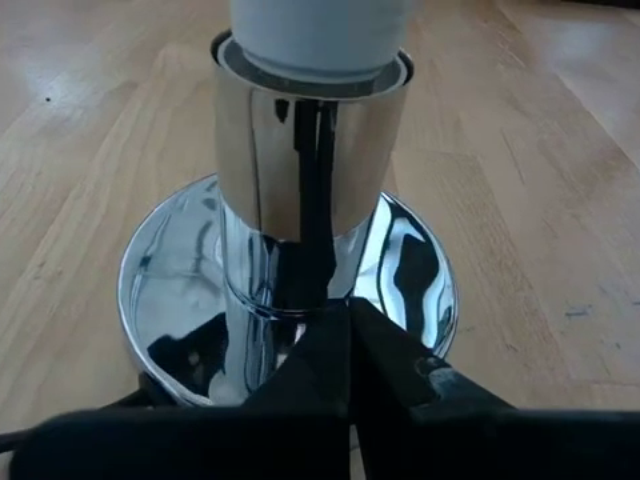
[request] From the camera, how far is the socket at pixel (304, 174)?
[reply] Roughly 81 mm.
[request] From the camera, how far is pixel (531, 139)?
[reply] Roughly 226 mm.
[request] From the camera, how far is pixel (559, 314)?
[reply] Roughly 147 mm.
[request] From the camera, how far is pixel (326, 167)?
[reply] Roughly 81 mm.
